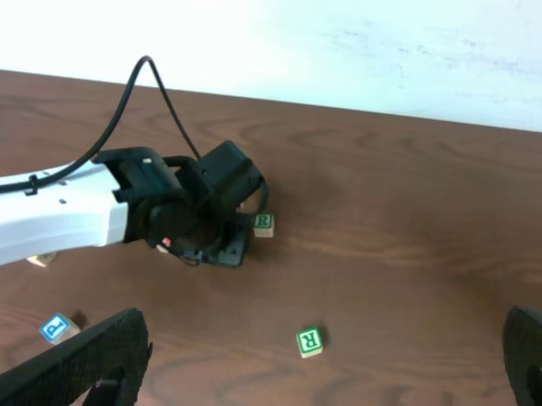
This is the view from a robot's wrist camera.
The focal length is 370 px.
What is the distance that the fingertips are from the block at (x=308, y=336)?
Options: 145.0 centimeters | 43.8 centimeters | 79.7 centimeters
43.8 centimeters

